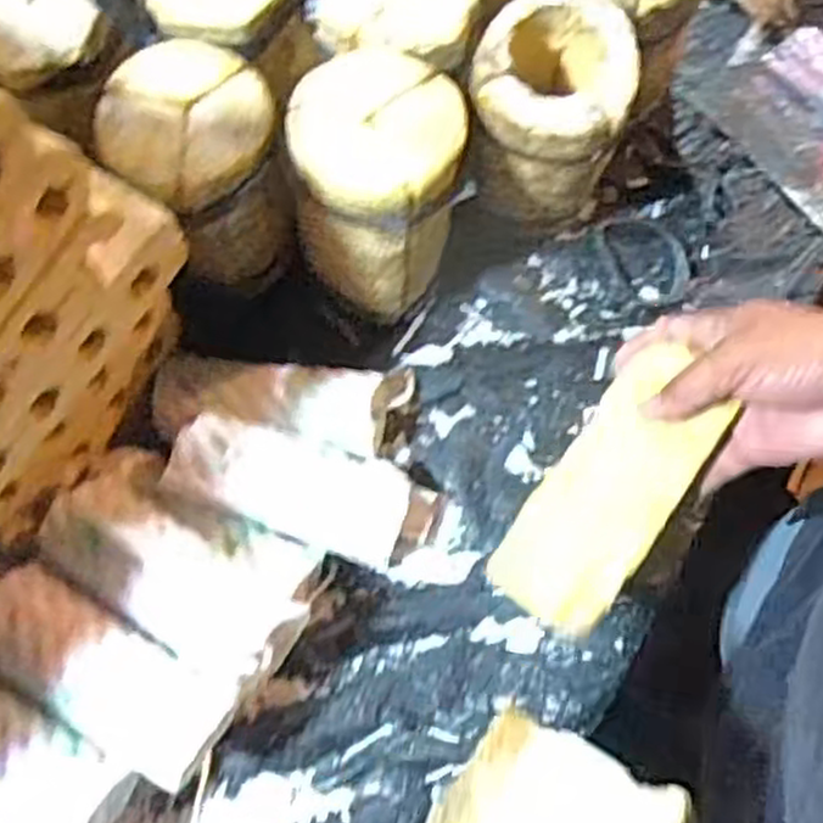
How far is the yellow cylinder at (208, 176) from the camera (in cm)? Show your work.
Endpoints: (191, 39), (193, 278)
True size ≈ 14.2 cm
Size in the image = √((193 - 191)² + (278 - 39)²) = 239 px
Focal length ≈ 930 px
Depth = focal length · true size / size in the image = 930 · 14.2 / 239 = 55.3 cm
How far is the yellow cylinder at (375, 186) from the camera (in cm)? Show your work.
Endpoints: (375, 47), (377, 322)
True size ≈ 16.4 cm
Size in the image = √((377 - 375)² + (322 - 47)²) = 275 px
Depth = focal length · true size / size in the image = 930 · 16.4 / 275 = 55.5 cm
